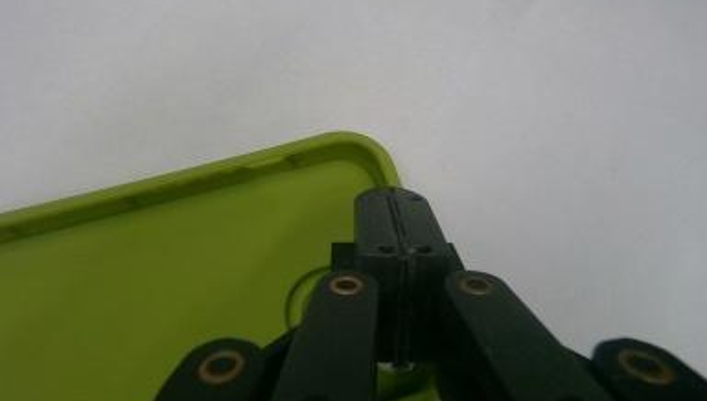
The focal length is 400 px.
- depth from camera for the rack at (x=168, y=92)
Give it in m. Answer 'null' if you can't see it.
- null
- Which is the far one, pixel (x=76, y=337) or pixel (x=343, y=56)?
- pixel (x=343, y=56)
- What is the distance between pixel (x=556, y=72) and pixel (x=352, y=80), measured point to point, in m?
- approximately 0.075 m
